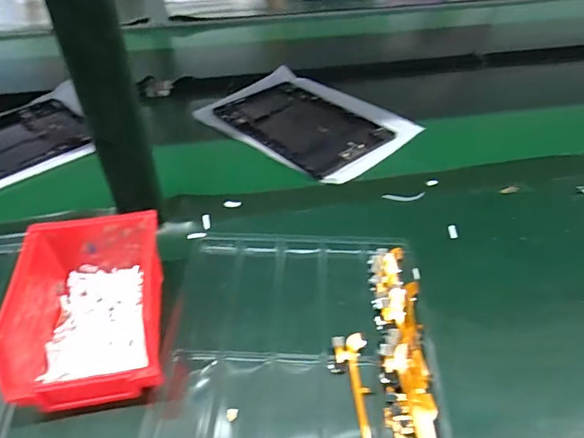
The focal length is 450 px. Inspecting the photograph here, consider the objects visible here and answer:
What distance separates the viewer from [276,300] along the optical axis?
416 millimetres

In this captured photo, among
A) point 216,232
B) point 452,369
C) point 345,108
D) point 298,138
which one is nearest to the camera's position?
point 452,369

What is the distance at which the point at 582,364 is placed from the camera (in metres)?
0.370

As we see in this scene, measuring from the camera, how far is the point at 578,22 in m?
1.539

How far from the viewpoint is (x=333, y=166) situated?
0.573 m

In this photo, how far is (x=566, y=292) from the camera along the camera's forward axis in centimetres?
42.4

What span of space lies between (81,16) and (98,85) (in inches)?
2.18

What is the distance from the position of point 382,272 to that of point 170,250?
21.1 centimetres

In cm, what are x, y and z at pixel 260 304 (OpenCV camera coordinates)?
(-2.9, 7.8, 41.2)

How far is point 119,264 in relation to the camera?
16.70 inches

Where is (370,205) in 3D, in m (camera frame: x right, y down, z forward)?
(0.088, -0.015, 0.507)

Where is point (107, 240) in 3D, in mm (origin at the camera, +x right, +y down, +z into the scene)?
(-165, 20, 401)

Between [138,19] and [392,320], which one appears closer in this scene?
[392,320]

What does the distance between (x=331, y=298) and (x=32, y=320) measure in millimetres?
246

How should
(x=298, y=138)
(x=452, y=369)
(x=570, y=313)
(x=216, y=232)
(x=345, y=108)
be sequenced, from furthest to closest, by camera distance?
1. (x=345, y=108)
2. (x=298, y=138)
3. (x=216, y=232)
4. (x=570, y=313)
5. (x=452, y=369)

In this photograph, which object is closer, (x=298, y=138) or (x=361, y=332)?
(x=361, y=332)

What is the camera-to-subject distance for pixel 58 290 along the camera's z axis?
0.404m

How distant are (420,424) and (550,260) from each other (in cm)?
24.0

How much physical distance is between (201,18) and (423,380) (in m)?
1.043

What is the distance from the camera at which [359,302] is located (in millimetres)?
408

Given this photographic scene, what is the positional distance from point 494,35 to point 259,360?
63.95 inches

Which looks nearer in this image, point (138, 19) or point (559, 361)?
point (559, 361)

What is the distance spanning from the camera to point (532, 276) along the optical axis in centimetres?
44.2
